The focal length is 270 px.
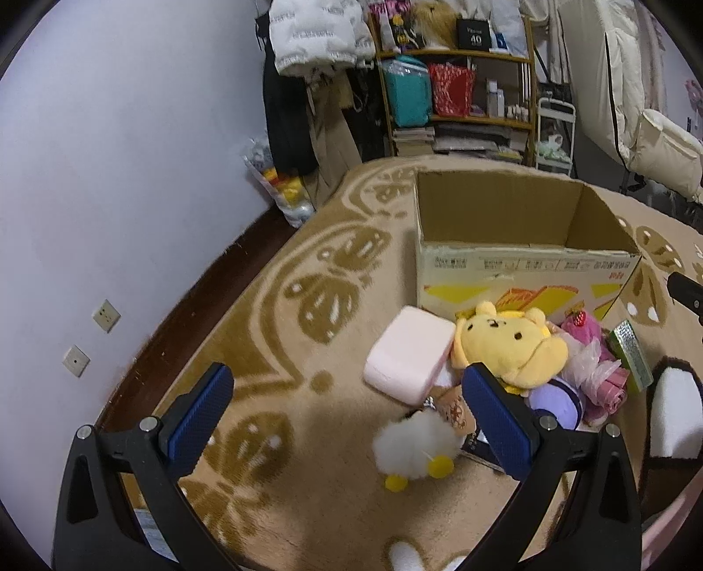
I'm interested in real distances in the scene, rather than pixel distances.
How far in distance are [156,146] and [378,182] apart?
82.2cm

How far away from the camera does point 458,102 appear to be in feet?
2.986

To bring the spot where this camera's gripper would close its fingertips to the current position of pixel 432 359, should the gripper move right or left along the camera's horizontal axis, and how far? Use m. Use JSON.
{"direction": "right", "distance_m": 0.063}

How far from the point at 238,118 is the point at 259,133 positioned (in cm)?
14.5

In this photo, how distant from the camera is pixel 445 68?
808mm

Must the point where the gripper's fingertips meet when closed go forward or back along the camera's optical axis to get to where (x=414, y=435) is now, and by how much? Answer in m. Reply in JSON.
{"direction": "forward", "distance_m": 0.027}

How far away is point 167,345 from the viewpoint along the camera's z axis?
2.908 feet

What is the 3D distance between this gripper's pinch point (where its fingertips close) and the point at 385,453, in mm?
88

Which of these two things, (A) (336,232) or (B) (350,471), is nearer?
(B) (350,471)

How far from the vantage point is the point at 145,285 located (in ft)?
2.621

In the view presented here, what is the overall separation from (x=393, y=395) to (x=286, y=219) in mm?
1347

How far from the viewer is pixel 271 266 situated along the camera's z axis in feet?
1.356

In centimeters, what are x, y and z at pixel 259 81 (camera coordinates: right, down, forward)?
(-43.0, -100.4, 98.8)

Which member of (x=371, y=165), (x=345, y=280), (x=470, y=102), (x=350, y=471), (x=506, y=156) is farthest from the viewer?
(x=506, y=156)

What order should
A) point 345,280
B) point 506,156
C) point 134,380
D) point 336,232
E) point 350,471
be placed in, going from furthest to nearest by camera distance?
point 506,156 > point 134,380 > point 336,232 > point 345,280 > point 350,471

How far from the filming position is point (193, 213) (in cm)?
94.4

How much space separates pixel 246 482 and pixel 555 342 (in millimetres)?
274

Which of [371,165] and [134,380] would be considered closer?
[371,165]

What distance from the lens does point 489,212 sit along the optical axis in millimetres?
306

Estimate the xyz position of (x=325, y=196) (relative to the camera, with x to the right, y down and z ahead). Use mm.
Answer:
(-107, -432, 1247)

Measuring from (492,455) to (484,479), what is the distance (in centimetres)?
4.0

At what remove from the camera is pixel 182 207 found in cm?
88.8

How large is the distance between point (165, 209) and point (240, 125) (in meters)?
0.518

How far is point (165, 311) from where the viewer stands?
897 mm

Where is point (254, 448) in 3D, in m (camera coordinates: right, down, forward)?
(-0.089, 0.154, 0.215)

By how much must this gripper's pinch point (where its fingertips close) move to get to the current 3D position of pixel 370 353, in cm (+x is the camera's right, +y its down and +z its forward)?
(1.8, 1.7, 7.4)

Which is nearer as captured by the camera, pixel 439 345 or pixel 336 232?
pixel 439 345
